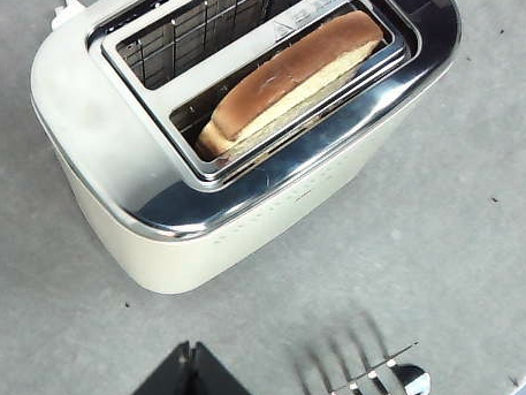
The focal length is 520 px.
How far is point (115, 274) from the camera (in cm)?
45.1
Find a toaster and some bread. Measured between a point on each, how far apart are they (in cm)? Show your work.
Toaster: pixel (150, 190), depth ≈ 27.5 cm
Bread: pixel (334, 48), depth ≈ 26.4 cm
Offset across the image ≈ 11.7 cm
Depth offset = 27.5 − 26.4 = 1.1 cm
Total distance = √(offset across the image² + depth offset²) = √(11.7² + 1.1²) = 11.8 cm
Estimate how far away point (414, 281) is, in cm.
46.3
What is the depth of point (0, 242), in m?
0.454
